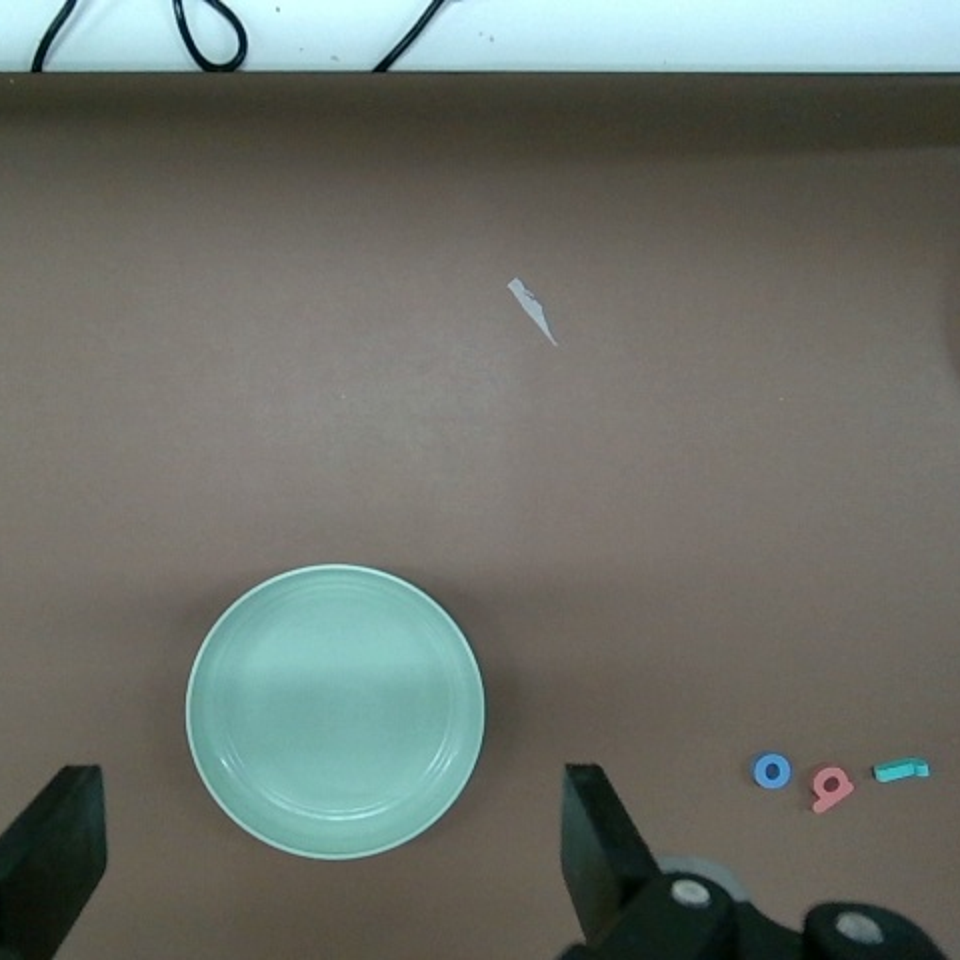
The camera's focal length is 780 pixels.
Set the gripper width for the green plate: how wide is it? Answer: Approximately 7.8 inches.
